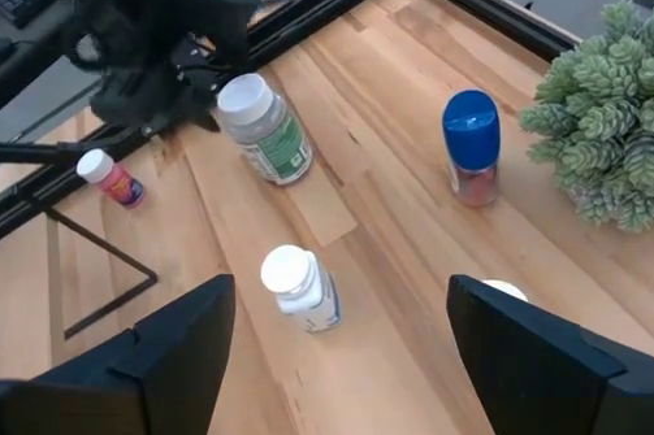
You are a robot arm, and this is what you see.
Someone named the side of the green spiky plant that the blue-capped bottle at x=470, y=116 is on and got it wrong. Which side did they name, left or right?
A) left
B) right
B
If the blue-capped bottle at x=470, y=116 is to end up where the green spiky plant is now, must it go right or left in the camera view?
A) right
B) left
A
